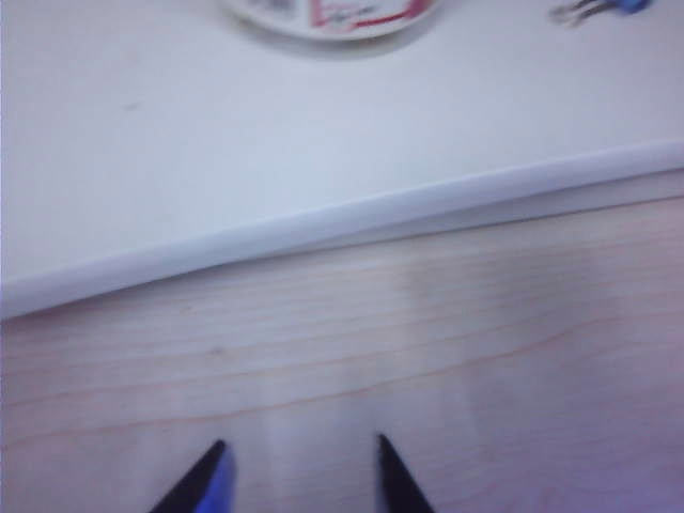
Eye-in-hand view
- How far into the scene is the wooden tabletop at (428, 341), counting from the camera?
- 17.1 cm.
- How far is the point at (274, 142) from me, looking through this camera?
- 16.5 cm.
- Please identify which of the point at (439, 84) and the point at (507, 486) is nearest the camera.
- The point at (507, 486).
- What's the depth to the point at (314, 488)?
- 14.4 cm.
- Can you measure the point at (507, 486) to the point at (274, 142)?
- 13.2 cm.
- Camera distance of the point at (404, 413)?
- 15.7 cm.
